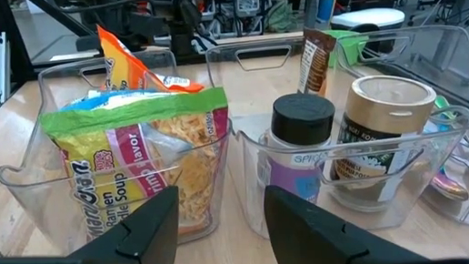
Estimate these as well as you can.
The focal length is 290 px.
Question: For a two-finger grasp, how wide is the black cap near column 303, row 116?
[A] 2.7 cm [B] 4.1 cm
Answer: [B] 4.1 cm

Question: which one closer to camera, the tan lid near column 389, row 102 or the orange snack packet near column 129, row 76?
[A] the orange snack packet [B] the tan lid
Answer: [B] the tan lid

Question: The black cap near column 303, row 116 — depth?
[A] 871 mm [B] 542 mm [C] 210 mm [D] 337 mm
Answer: [C] 210 mm

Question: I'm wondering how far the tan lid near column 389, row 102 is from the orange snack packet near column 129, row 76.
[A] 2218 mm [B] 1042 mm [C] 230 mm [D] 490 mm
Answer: [C] 230 mm

